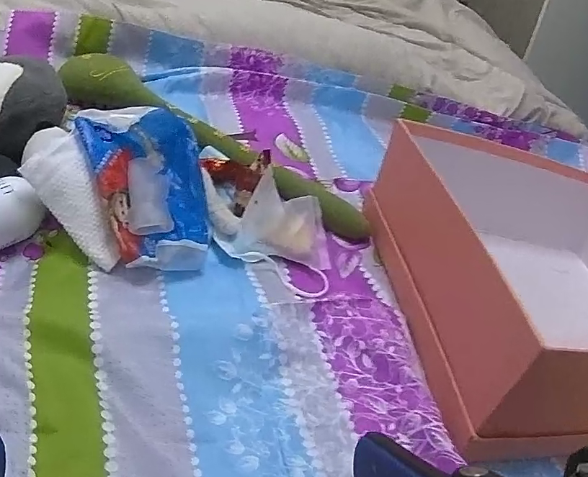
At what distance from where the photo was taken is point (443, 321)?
410 millimetres

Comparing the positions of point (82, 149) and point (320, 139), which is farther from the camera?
point (320, 139)

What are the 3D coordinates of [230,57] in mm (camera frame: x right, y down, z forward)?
(-81, -262, 744)

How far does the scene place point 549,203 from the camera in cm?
62.3

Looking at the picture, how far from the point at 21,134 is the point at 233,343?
0.284 metres

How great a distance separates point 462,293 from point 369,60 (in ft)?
1.775

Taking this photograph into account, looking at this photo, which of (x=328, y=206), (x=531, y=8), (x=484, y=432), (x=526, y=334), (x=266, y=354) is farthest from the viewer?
(x=531, y=8)

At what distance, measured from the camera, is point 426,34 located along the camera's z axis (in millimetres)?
1052

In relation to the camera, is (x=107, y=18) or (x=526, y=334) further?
(x=107, y=18)

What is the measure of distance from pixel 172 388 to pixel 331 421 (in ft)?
0.370

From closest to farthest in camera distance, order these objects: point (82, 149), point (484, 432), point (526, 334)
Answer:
point (526, 334), point (484, 432), point (82, 149)

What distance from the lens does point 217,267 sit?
460mm

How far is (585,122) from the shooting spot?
2.234 metres

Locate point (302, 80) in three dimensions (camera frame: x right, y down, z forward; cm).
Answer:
(1.9, -23.8, 79.1)

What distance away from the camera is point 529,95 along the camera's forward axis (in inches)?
38.41

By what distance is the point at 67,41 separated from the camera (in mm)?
672

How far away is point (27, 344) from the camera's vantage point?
0.332m

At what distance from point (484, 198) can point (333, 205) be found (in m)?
0.194

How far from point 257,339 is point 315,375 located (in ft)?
0.167

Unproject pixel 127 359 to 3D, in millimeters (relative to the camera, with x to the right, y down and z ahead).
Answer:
(-112, 82, 349)

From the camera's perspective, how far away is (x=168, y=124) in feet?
1.477

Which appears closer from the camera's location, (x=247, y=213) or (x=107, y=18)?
(x=247, y=213)

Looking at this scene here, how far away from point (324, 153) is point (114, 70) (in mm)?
286
